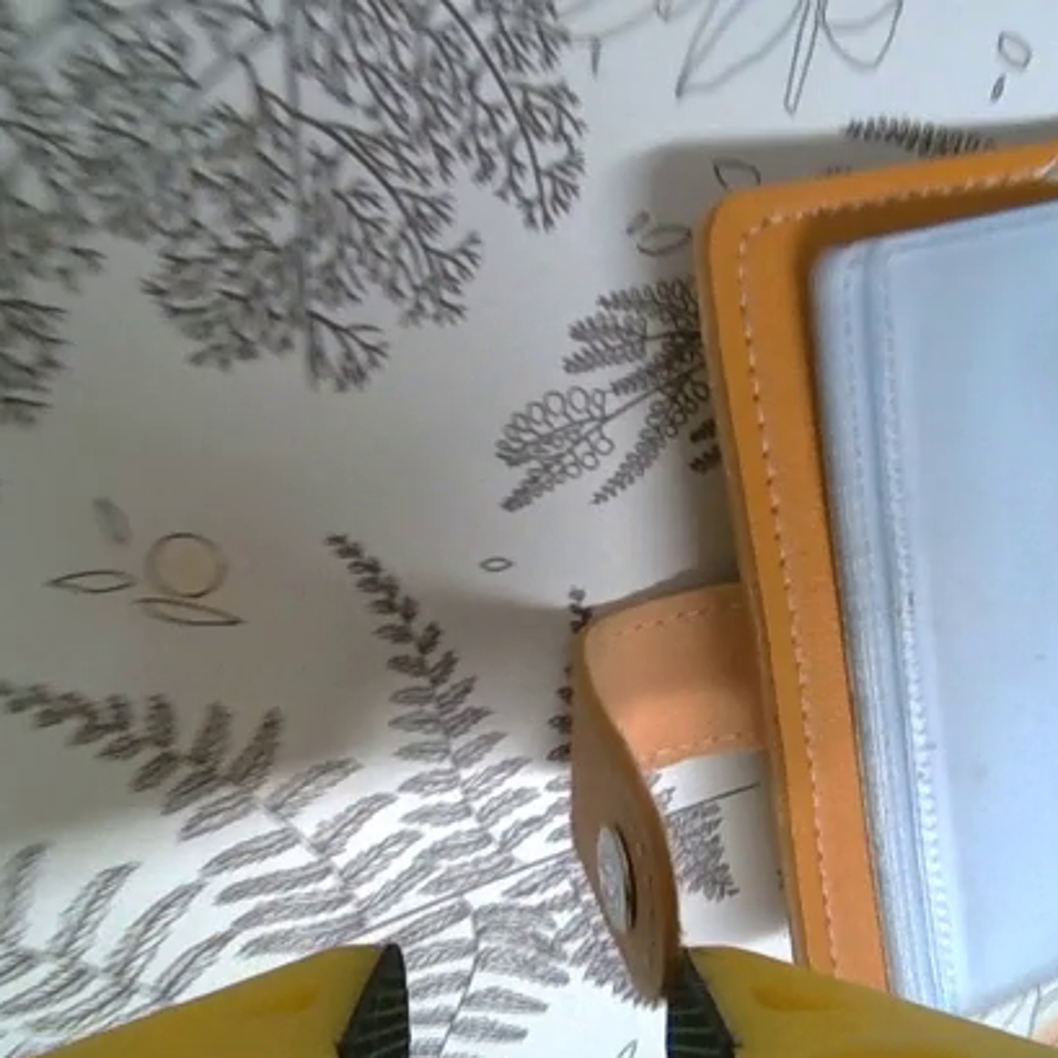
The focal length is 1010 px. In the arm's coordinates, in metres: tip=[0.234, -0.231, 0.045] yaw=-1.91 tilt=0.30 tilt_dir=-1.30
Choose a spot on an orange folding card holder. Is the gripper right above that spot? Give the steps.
Orange folding card holder: at (715, 671)
Spot straight below the gripper: (472, 830)
Offset right in the image ~ 0.029 m
Offset up in the image ~ 0.019 m
Image right, in the arm's axes = (cos(yaw), sin(yaw)) = (cos(-1.91), sin(-1.91)) = (-0.333, -0.943)
Image up, in the arm's axes = (-sin(yaw), cos(yaw)) = (0.943, -0.333)
Move = offset right * image right + offset up * image up = 0.029 * (-0.333, -0.943) + 0.019 * (0.943, -0.333) = (0.008, -0.034) m
New position = tip + move = (0.234, -0.231) + (0.008, -0.034) = (0.242, -0.265) m
Distance to move = sqrt(0.008**2 + (-0.034)**2) = 0.035 m
Lined up (within 0.02 m)? 0.035 >= 0.02, so no
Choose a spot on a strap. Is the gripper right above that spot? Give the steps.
Strap: at (663, 666)
Spot straight below the gripper: (472, 830)
Offset right in the image ~ 0.023 m
Offset up in the image ~ 0.020 m
Image right, in the arm's axes = (cos(yaw), sin(yaw)) = (cos(-1.91), sin(-1.91)) = (-0.333, -0.943)
Image up, in the arm's axes = (-sin(yaw), cos(yaw)) = (0.943, -0.333)
Move = offset right * image right + offset up * image up = 0.023 * (-0.333, -0.943) + 0.020 * (0.943, -0.333) = (0.011, -0.028) m
New position = tip + move = (0.234, -0.231) + (0.011, -0.028) = (0.245, -0.259) m
Distance to move = sqrt(0.011**2 + (-0.028)**2) = 0.030 m
Lined up (within 0.02 m)? 0.030 >= 0.02, so no
